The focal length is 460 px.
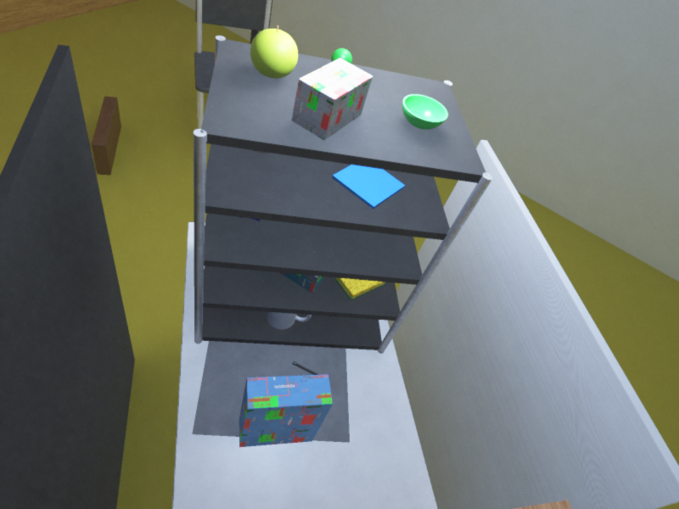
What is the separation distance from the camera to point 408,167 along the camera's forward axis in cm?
74.4

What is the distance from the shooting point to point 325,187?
0.883m

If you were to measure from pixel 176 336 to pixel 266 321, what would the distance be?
104.2 cm

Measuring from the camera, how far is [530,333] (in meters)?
1.089

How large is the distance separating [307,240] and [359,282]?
19.3 cm

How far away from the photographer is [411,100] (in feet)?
2.726

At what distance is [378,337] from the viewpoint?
1.221 meters

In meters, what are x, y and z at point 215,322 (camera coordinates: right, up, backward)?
(-0.309, -0.170, -1.136)

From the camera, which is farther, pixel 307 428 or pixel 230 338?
pixel 230 338

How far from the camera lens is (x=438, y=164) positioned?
2.491 feet

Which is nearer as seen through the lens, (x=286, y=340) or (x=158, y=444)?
(x=286, y=340)

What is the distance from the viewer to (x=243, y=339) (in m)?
1.125

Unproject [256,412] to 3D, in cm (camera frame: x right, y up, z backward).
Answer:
(-15.2, -29.1, -84.2)

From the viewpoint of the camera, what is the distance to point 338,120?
0.729m

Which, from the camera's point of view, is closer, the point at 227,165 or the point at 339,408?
the point at 227,165

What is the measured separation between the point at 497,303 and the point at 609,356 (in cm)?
34.9

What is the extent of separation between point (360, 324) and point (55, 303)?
0.705 m
